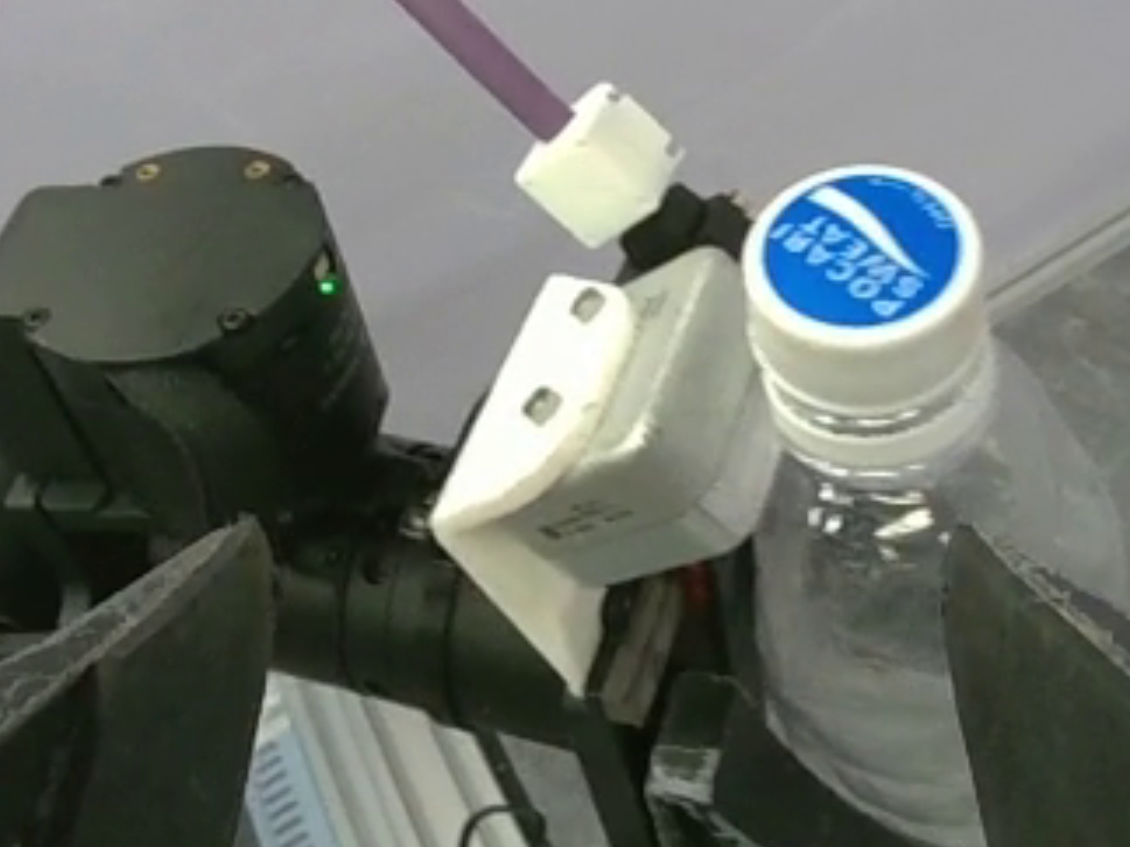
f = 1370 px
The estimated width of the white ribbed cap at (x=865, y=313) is 1.2 inches.
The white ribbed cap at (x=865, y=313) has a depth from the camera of 6.5 inches.
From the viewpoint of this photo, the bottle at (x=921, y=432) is 6.9 inches away.
